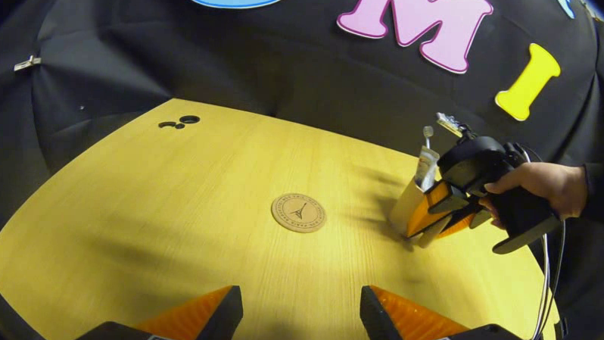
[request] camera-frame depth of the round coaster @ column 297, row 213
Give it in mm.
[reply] 373 millimetres
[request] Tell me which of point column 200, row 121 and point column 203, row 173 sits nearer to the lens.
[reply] Point column 203, row 173
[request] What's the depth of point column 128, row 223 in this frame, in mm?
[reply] 265 millimetres
